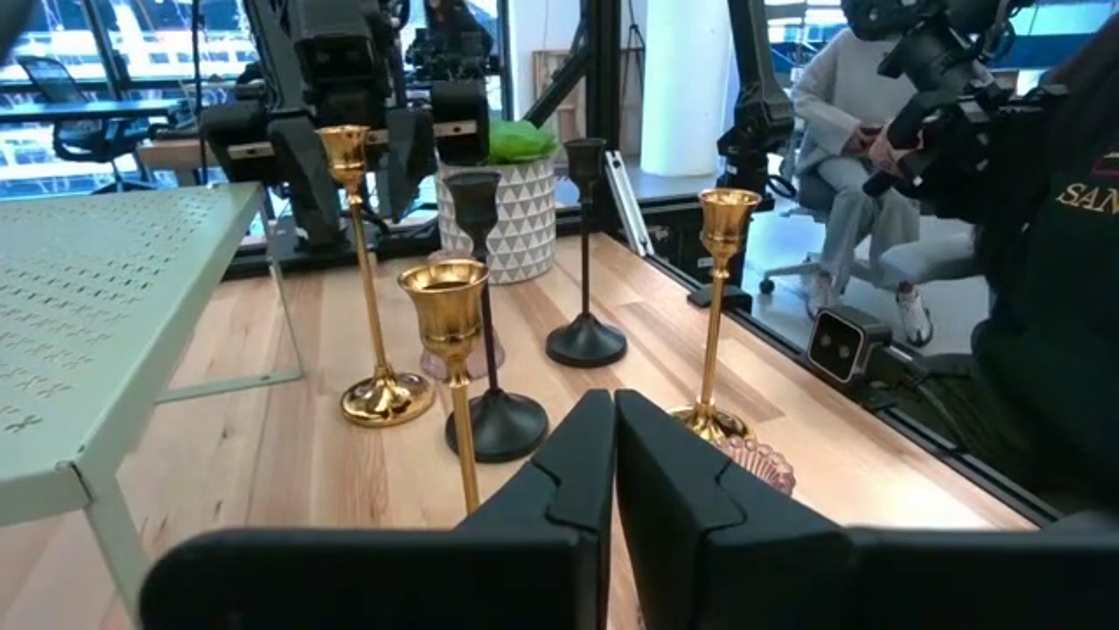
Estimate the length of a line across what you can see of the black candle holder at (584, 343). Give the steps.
Physical span: about 17.6 cm
Opposite edges: (586, 139), (586, 366)
Apparent span = 366 - 139 = 227 px
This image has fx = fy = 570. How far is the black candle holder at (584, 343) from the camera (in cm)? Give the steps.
Distance = focal length * physical span / apparent span = 570 * 17.6 / 227 = 44.2 cm
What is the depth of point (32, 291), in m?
0.224
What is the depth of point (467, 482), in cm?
24.5
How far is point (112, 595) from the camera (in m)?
0.272
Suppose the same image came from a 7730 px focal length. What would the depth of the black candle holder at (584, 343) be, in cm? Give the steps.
Distance = focal length * physical span / apparent span = 7730 * 17.6 / 227 = 599.3 cm
